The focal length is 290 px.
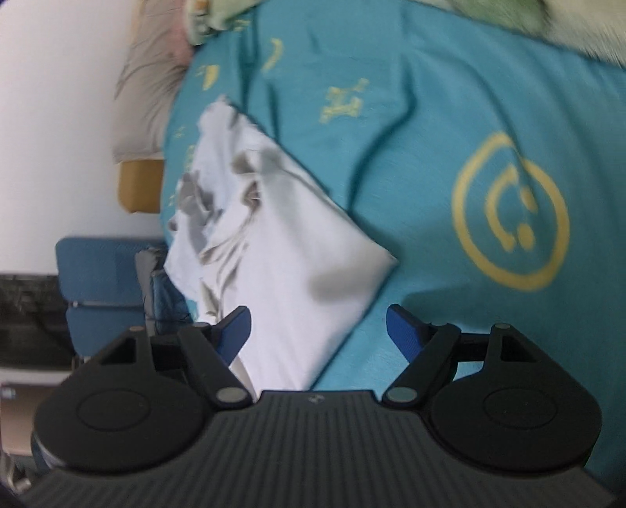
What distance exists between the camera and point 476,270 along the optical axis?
125 millimetres

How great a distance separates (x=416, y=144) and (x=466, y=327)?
10.3 cm

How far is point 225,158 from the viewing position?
1.108ft

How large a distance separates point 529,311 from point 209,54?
2.426ft

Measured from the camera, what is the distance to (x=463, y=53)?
4.93 inches

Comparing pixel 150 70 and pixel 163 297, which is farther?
pixel 163 297

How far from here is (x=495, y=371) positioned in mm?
58

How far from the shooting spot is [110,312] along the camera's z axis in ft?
4.01

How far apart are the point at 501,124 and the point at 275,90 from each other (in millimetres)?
266

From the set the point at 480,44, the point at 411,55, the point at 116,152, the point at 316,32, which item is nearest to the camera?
the point at 480,44

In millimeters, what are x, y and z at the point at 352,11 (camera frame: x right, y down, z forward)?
(32, -221, 207)

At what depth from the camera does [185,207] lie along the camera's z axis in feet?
1.29

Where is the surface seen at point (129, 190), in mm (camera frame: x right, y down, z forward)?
(-751, -221, 969)

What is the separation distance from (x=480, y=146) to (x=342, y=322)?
0.427 feet

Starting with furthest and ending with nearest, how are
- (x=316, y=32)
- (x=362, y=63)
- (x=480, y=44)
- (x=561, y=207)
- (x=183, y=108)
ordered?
(x=183, y=108) > (x=316, y=32) > (x=362, y=63) > (x=480, y=44) > (x=561, y=207)

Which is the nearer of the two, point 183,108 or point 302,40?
point 302,40

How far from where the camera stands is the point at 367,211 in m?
0.18

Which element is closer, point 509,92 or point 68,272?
point 509,92

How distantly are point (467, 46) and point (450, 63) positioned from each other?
0.057 ft

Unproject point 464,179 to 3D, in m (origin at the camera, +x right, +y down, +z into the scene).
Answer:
(0.073, -0.033, 0.130)

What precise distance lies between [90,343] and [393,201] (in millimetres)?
1756

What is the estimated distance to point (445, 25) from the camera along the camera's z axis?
0.13 m

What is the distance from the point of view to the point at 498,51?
0.11m
